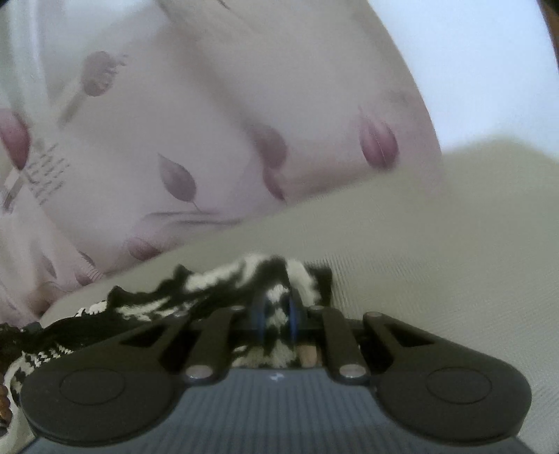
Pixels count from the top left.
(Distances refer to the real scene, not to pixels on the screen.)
Compute the norm of the vector from the spot at <331, 177> to the spot at <328, 247>. Reply in plain English.
=> The estimated distance from the spot at <328, 247> to the spot at <331, 177> is 12.4 centimetres.
What's the distance to the spot at <164, 249> from the camera position? Reply in plain English.
=> The spot at <164, 249> lies at roughly 42.2 centimetres from the camera.
Camera-to-spot at <328, 247> range? Reply in plain English.
=> The spot at <328, 247> lies at roughly 25.0 centimetres from the camera.
Next, the distance between the spot at <131, 237> and the spot at <423, 220>. Reply in plain English.
=> The segment joining the spot at <131, 237> and the spot at <423, 220> has a length of 44.0 centimetres.
What's the distance from my viewpoint to the spot at <325, 250>? Reply in plain English.
=> The camera sees the spot at <325, 250> at a depth of 24.8 centimetres.
Need the closer of the spot at <331, 177> and the spot at <423, 220> to the camera. Reply in plain English.
=> From the camera's viewpoint, the closer of the spot at <331, 177> and the spot at <423, 220> is the spot at <423, 220>.
What distance separates the spot at <307, 123> from the camera? Reply in plain English.
=> The camera is separated from the spot at <307, 123> by 29.1 centimetres.
